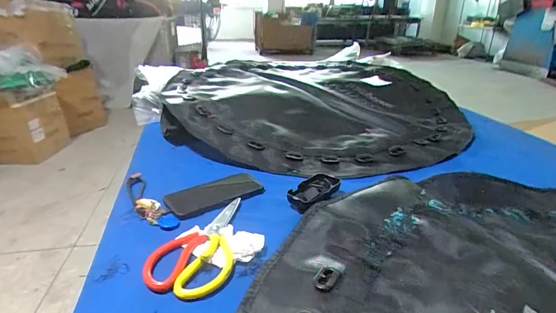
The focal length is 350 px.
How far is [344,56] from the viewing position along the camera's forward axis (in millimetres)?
1625

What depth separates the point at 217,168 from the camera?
75.7cm

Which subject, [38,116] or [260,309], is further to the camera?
[38,116]

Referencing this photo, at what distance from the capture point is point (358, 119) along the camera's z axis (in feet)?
3.158

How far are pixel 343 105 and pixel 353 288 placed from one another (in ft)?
2.370

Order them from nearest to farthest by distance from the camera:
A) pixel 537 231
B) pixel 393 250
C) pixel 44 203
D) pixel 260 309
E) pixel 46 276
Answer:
1. pixel 260 309
2. pixel 393 250
3. pixel 537 231
4. pixel 46 276
5. pixel 44 203

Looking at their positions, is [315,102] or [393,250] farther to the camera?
[315,102]

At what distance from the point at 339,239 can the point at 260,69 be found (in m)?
0.966

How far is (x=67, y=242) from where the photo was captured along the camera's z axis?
1656 mm

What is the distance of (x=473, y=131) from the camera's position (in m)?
0.914

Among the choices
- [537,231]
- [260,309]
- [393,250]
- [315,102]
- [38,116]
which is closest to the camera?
[260,309]

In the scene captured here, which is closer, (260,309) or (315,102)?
(260,309)

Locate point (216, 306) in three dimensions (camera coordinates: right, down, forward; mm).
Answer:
(-69, 170, 395)

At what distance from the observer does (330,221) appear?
0.520 metres

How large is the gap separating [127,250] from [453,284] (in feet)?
1.369

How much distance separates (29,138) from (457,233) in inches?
110.22

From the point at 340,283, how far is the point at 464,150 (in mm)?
556

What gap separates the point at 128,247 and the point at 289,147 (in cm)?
41.0

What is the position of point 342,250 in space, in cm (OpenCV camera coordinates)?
(8.6, 12.5, 46.6)

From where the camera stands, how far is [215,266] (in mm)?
453

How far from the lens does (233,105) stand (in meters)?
0.861

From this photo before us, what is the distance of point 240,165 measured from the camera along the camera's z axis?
735 mm

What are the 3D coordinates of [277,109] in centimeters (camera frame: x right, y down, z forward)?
(-0.1, -13.0, 95.9)
